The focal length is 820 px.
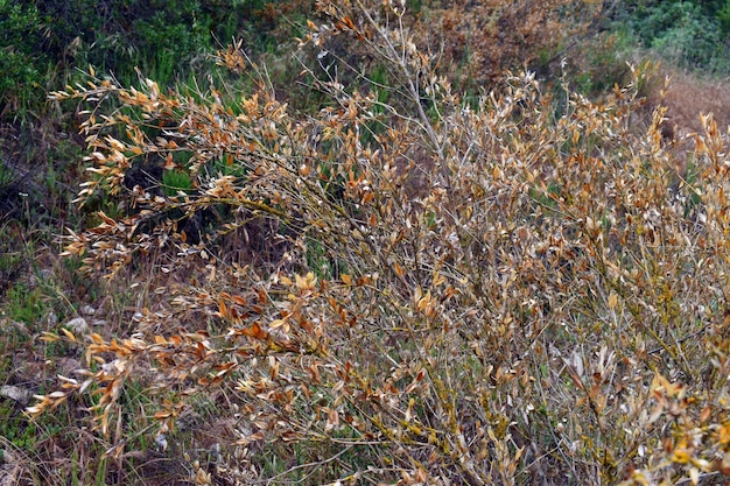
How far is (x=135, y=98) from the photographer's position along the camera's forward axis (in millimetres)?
2441

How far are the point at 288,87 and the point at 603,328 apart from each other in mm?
2977

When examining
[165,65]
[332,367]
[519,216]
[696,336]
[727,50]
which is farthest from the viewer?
[727,50]

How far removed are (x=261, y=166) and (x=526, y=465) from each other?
121cm

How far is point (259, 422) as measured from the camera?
2373 mm

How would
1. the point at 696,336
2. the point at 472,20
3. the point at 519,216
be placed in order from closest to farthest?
the point at 696,336
the point at 519,216
the point at 472,20

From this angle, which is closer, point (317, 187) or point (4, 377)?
point (317, 187)

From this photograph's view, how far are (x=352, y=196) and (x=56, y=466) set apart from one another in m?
1.61

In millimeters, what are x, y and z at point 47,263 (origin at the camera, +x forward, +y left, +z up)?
(4105, 1600, -106)

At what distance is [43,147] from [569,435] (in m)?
3.55

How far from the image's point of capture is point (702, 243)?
2391 mm

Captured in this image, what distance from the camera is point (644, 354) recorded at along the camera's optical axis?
2.08 metres

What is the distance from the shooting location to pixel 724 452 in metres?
1.38

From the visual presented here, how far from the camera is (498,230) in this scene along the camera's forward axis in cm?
245

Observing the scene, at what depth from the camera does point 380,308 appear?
97.5 inches

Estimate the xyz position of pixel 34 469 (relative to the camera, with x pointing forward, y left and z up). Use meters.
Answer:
(3.03, 1.23, -0.84)

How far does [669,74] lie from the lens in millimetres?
7387

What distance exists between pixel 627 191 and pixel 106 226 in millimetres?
1649

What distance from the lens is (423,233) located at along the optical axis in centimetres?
242

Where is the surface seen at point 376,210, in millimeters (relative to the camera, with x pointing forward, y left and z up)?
(2529, -34, 101)

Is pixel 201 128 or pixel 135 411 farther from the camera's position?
pixel 135 411

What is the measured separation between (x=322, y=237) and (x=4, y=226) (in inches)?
86.5
